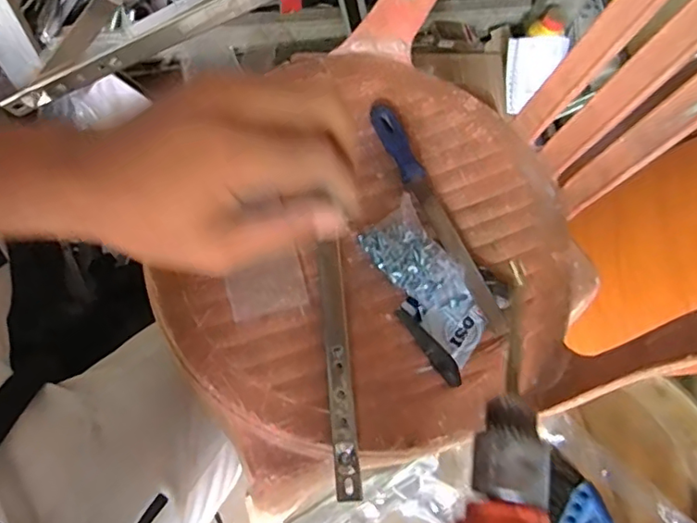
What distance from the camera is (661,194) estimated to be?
71.3cm

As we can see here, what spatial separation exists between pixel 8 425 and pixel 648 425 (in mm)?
801

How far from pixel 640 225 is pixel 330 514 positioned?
1.836ft

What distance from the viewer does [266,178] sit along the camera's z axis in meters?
0.231

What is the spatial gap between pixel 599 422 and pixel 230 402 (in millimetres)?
656

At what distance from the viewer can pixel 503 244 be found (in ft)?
1.630

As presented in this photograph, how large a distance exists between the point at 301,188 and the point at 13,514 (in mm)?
400

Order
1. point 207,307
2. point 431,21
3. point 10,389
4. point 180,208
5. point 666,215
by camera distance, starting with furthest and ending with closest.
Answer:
1. point 431,21
2. point 666,215
3. point 10,389
4. point 207,307
5. point 180,208

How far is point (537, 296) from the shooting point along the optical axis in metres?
0.474

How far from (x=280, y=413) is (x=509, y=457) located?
7.92 inches

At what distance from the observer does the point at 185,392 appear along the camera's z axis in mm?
537

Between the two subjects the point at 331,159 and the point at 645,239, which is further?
the point at 645,239

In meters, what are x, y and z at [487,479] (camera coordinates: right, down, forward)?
(0.060, 0.096, 0.257)

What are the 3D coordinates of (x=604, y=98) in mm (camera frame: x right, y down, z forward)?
(200, -130, 450)

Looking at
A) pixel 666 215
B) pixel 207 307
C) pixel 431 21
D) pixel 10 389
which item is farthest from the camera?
pixel 431 21

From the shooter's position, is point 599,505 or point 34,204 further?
point 599,505

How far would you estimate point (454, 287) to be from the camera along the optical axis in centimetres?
48.0

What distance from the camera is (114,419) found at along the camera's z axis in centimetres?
51.0

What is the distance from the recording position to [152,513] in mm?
485

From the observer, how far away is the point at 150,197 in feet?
0.745

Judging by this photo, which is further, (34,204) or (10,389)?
(10,389)

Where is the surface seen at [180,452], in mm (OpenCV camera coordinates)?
(-161, 180, 514)

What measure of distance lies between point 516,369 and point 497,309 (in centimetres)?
5.1
